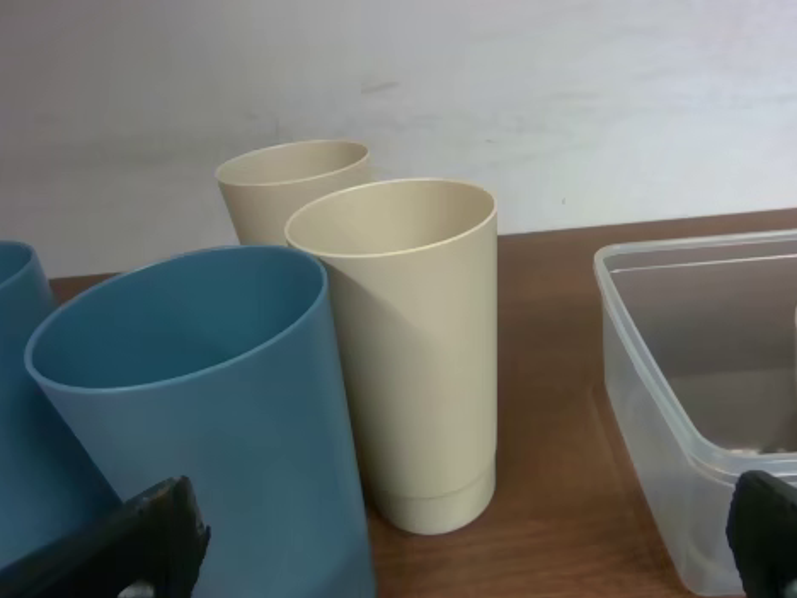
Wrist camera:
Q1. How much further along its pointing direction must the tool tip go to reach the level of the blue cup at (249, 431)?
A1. Approximately 56 mm.

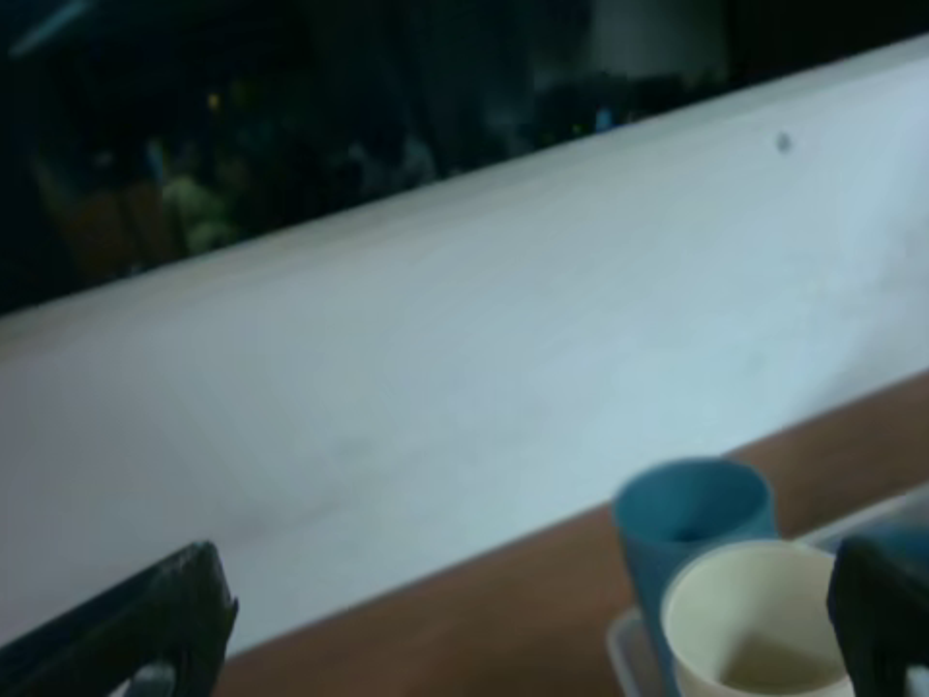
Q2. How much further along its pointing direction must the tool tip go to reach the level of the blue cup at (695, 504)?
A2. Approximately 244 mm.

